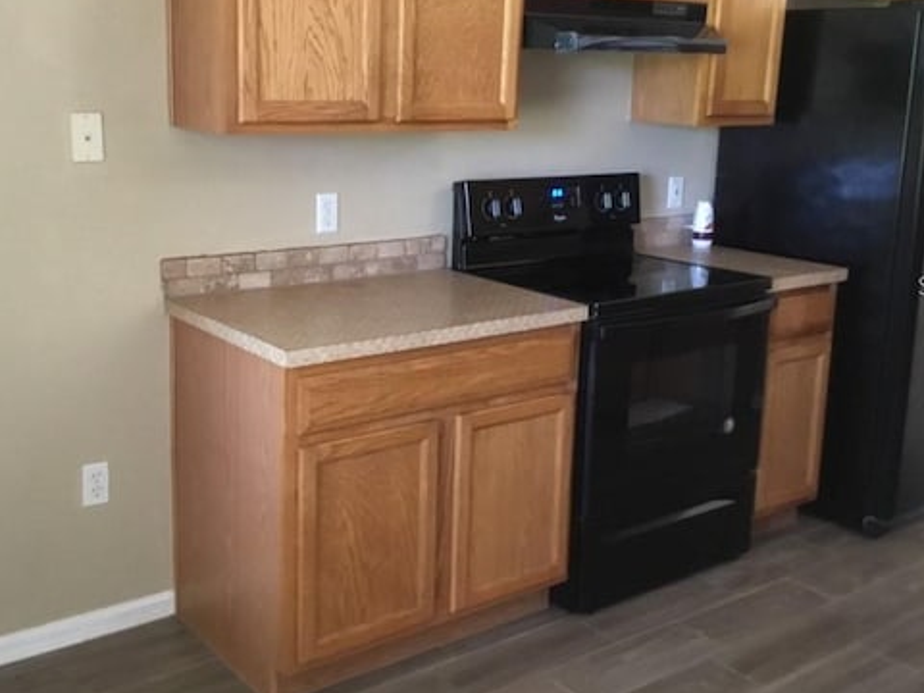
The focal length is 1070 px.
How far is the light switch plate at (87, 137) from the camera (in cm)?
255.9
